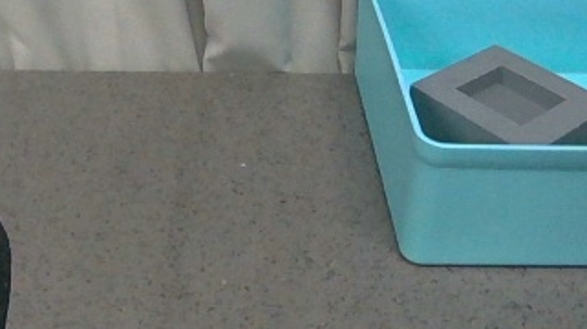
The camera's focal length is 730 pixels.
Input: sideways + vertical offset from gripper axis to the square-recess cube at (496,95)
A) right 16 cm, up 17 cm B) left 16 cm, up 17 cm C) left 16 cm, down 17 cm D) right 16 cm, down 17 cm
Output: D
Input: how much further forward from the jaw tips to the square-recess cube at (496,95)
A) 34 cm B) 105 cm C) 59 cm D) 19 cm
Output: A
